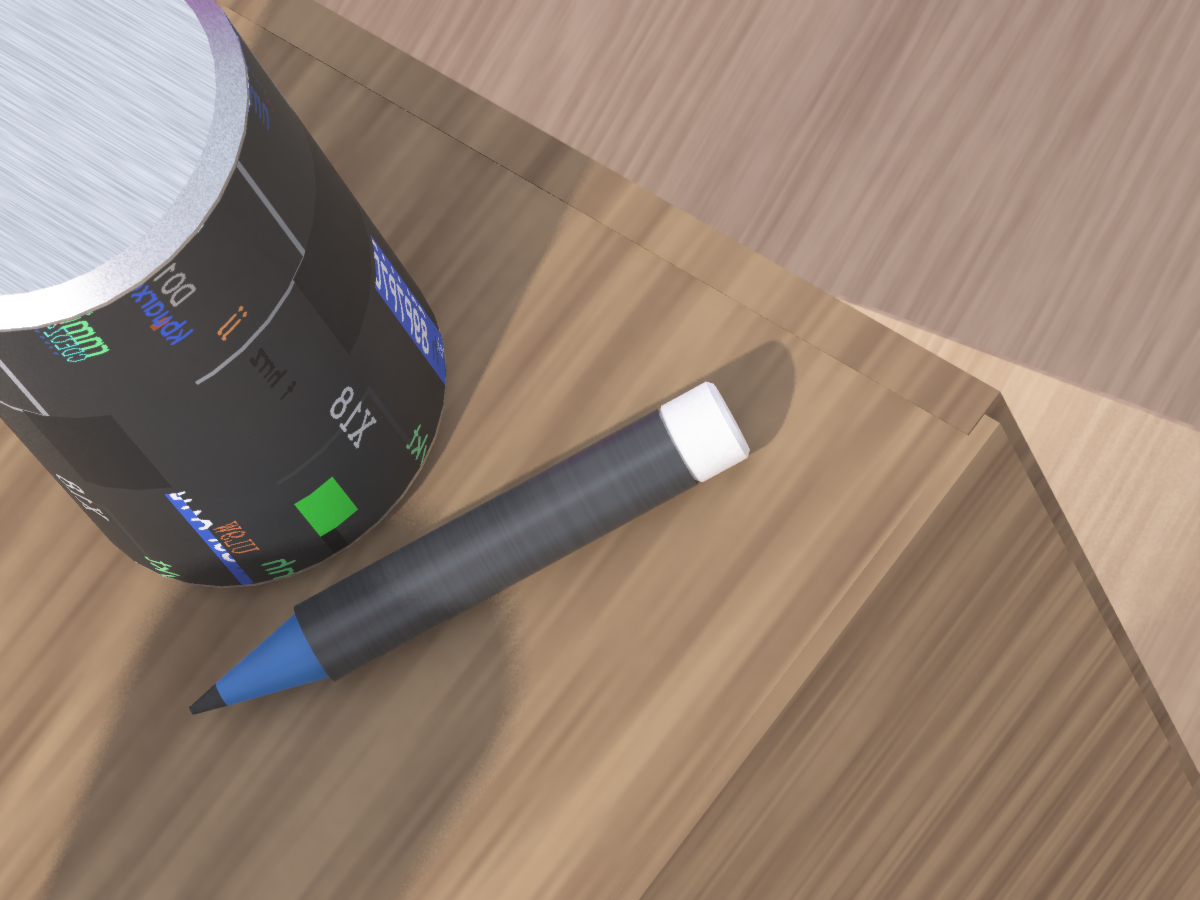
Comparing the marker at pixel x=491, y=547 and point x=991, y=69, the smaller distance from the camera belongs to the marker at pixel x=491, y=547.
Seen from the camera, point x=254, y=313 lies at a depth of 86.9 cm.
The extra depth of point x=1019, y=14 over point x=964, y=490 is 156.8 cm.
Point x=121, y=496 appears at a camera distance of 90.4 cm.
